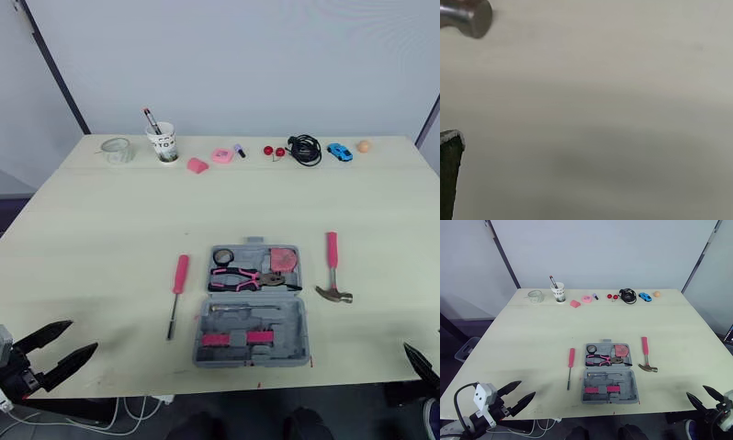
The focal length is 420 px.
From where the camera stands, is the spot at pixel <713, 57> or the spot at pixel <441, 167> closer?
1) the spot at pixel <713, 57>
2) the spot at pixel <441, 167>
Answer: 2)
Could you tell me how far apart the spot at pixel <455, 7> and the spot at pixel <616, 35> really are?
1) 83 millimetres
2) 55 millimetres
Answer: 1)
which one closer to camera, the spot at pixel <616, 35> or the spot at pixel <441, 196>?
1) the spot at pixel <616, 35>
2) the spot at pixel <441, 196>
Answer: 2)
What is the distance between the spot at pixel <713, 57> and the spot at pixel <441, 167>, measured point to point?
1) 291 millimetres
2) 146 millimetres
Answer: 2)
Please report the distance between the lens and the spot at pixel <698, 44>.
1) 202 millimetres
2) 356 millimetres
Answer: 1)
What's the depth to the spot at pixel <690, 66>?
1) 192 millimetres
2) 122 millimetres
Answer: 1)
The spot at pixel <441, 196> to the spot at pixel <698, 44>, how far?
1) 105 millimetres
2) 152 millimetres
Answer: 2)
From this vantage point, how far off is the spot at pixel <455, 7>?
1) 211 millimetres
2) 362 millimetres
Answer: 1)
